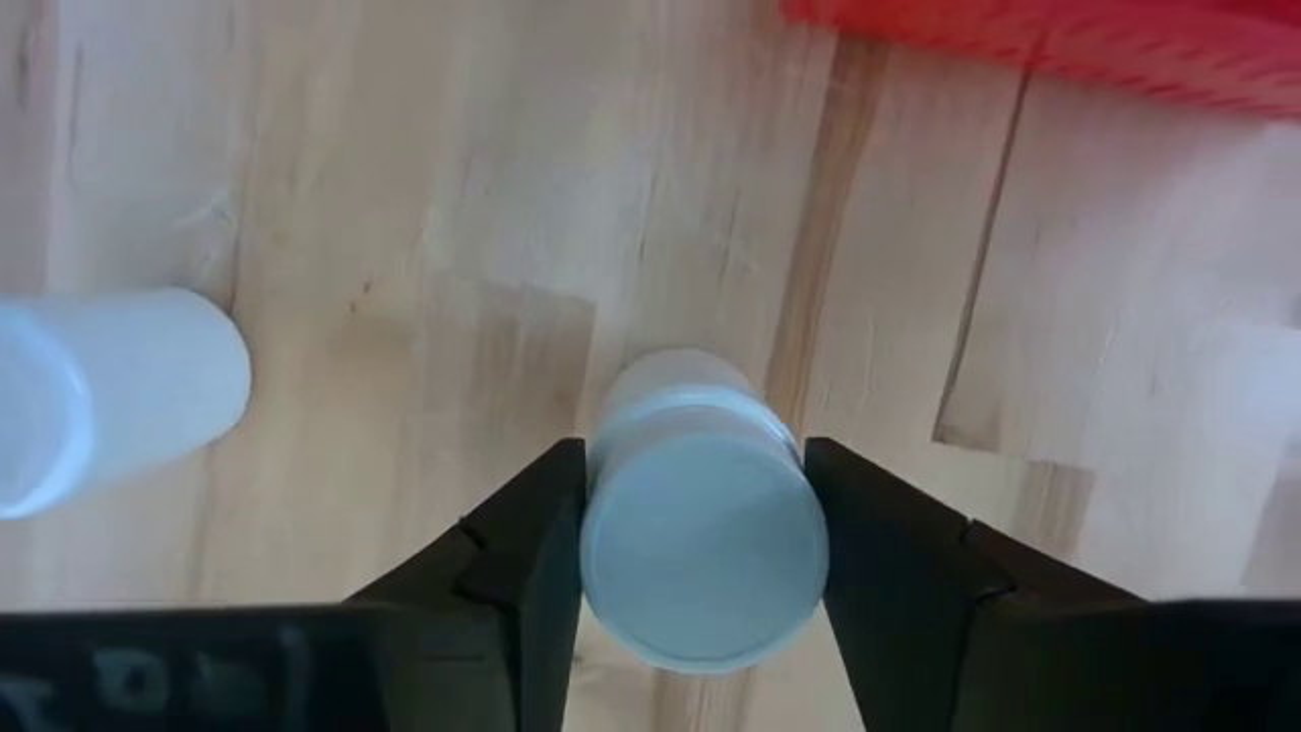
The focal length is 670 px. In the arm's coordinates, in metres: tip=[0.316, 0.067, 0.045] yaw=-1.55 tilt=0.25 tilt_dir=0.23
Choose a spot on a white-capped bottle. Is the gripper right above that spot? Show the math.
White-capped bottle: at (704, 539)
Where the gripper would land: (710, 478)
Offset right in the image ~ -0.001 m
Offset up in the image ~ -0.003 m
Image right, in the arm's axes = (cos(yaw), sin(yaw)) = (cos(-1.55), sin(-1.55)) = (0.021, -1.000)
Image up, in the arm's axes = (-sin(yaw), cos(yaw)) = (1.000, 0.021)
Move = offset right * image right + offset up * image up = -0.001 * (0.021, -1.000) + (-0.003) * (1.000, 0.021) = (-0.003, 0.001) m
Goal = tip + move = (0.316, 0.067) + (-0.003, 0.001) = (0.313, 0.068) m
Distance to move = sqrt((-0.003)**2 + 0.001**2) = 0.003 m
Lined up (within 0.02 m)? 0.003 < 0.02, so yes
